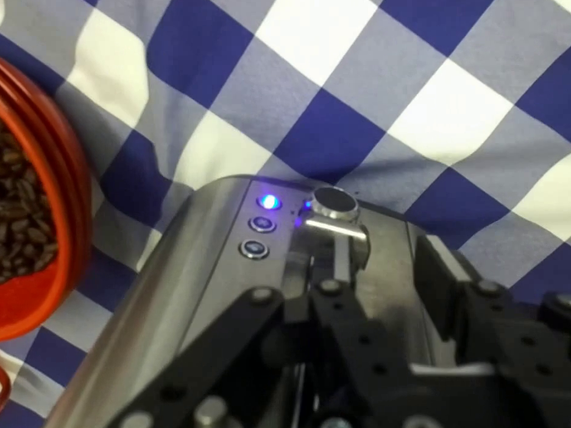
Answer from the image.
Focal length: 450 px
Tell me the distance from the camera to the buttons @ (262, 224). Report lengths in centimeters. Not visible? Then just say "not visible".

I'd say 19.4 cm.

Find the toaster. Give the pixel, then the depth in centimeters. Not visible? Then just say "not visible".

(214, 271), 16.5 cm

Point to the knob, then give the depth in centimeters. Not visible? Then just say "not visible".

(335, 203), 18.9 cm

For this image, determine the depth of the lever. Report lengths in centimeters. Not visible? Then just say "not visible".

It's 17.6 cm away.

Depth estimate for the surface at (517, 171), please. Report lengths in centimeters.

23.4 cm or so.

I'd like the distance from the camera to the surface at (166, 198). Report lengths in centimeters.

Somewhere near 27.0 cm.

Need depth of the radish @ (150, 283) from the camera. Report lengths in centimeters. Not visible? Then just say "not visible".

not visible

